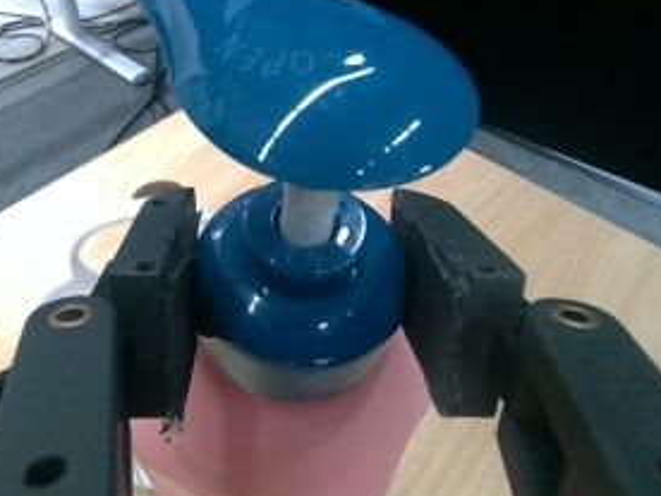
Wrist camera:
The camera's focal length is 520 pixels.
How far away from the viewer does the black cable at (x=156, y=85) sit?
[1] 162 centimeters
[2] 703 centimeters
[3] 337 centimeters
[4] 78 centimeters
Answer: [1] 162 centimeters
